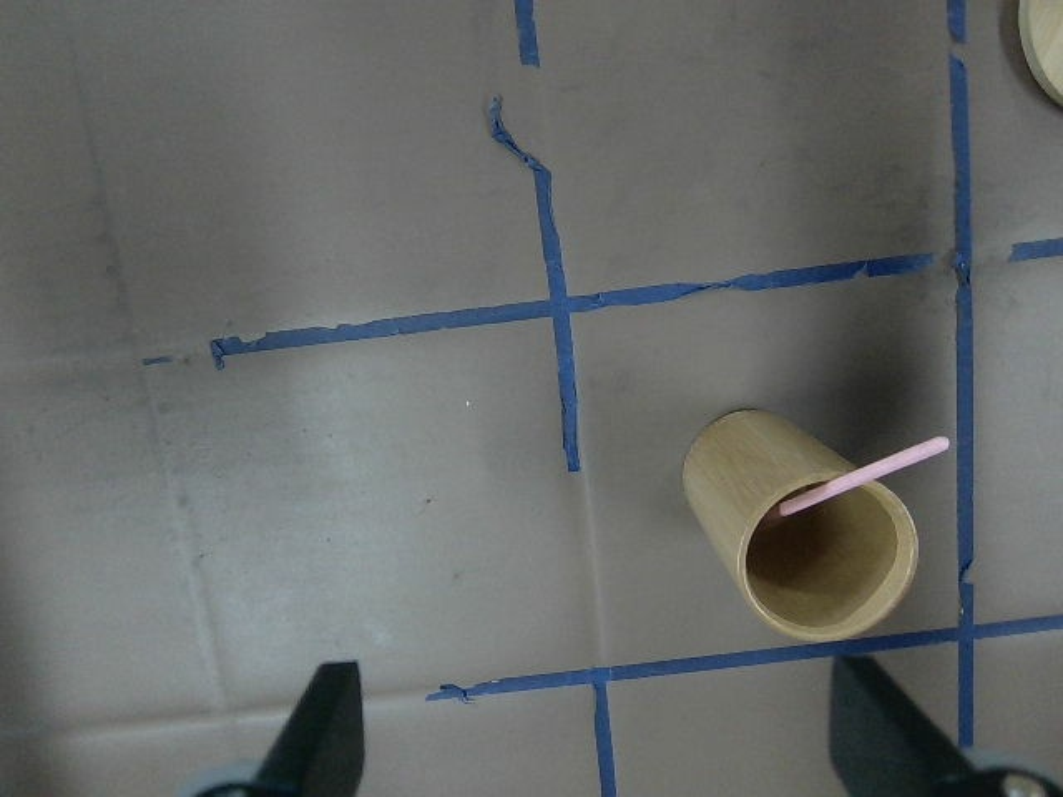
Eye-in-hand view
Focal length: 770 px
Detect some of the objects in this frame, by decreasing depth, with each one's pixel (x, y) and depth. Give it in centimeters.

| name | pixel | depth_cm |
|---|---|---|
| wooden cylindrical cup | [834, 568] | 39.6 |
| pink stick | [912, 455] | 36.7 |

